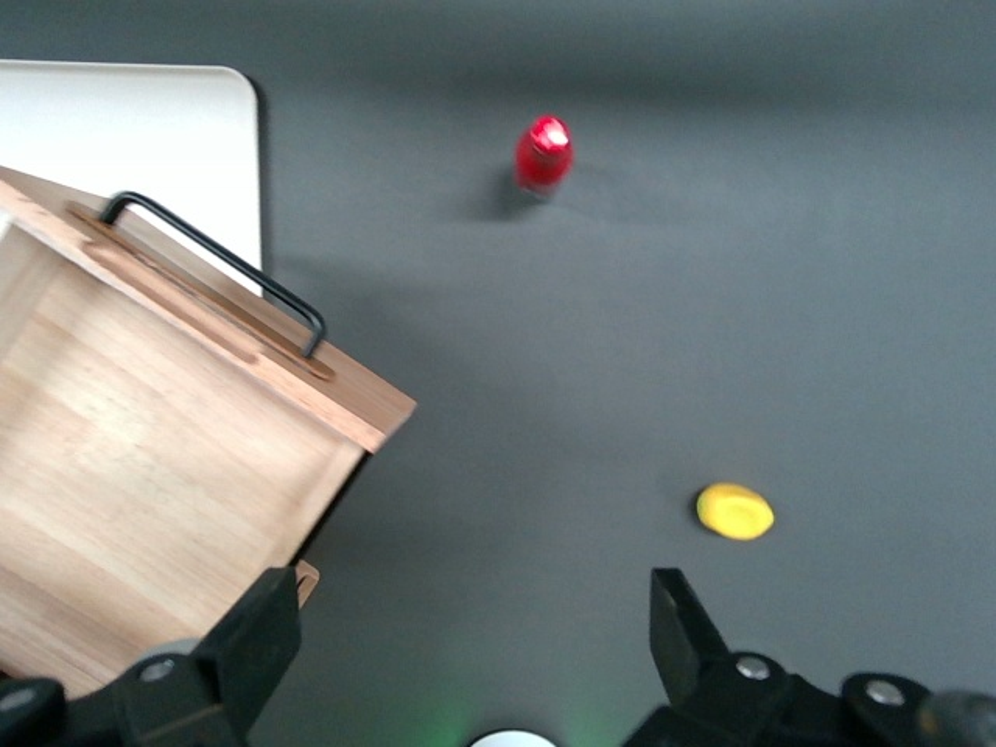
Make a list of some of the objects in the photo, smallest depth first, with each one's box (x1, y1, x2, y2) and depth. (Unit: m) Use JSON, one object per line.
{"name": "wooden drawer box", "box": [0, 168, 414, 696], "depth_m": 0.469}
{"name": "red bottle", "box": [515, 115, 574, 198], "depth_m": 0.472}
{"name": "white tray", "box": [0, 61, 261, 268], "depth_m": 0.635}
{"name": "yellow oval object", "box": [697, 482, 775, 540], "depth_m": 0.657}

